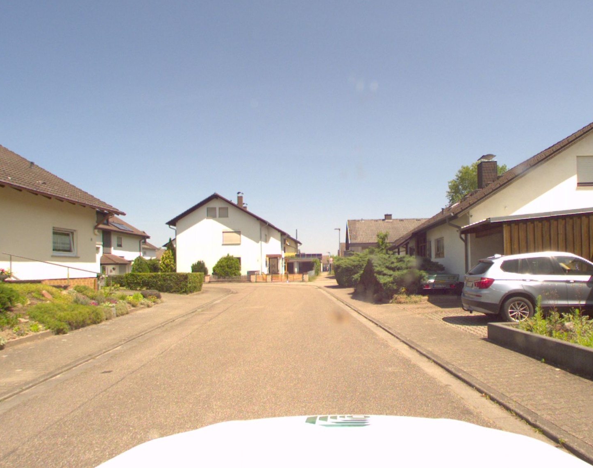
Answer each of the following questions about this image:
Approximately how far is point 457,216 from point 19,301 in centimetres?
1424

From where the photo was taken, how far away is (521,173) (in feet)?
48.2

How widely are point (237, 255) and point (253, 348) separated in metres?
36.6

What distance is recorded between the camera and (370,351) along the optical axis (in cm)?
697

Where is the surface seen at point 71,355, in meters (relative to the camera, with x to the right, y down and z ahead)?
(-4.16, 2.26, 7.70)

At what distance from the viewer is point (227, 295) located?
2392 cm

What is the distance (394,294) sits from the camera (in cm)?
1531

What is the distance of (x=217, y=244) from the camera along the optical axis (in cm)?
4409

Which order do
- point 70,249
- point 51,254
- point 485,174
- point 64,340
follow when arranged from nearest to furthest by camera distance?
point 64,340, point 51,254, point 70,249, point 485,174

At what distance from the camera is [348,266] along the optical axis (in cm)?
2633

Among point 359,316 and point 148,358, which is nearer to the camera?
point 148,358

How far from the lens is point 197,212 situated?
44625mm

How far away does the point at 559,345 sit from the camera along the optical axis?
5.40 m

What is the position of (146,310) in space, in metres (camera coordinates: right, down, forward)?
(-5.51, 2.88, 15.30)

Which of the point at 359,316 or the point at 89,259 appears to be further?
the point at 89,259

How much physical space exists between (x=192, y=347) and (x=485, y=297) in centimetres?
666

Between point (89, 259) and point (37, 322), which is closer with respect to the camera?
point (37, 322)

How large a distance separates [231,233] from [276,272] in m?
7.91

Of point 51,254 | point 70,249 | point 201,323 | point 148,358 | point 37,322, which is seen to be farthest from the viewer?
point 70,249

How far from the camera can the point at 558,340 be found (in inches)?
214

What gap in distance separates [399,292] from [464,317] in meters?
5.24

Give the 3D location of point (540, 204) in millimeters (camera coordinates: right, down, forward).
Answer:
(9678, -1160, 15014)

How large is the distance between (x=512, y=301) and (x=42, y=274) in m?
16.0
